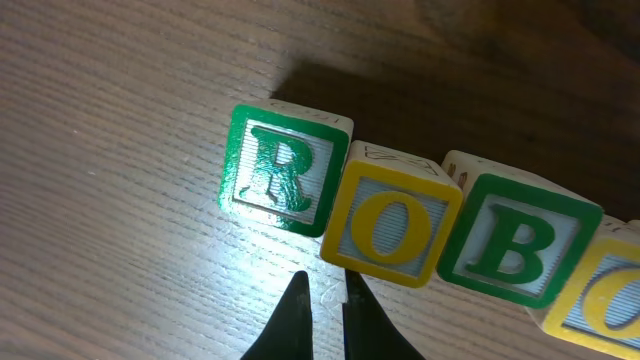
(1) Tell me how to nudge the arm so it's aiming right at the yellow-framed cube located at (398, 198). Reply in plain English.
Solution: Relative to where the gripper currently aims, the yellow-framed cube located at (398, 198) lies 2.0 cm right and 3.4 cm up.
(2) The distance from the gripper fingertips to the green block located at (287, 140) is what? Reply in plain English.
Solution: The green block located at (287, 140) sits 4.7 cm from the gripper's fingertips.
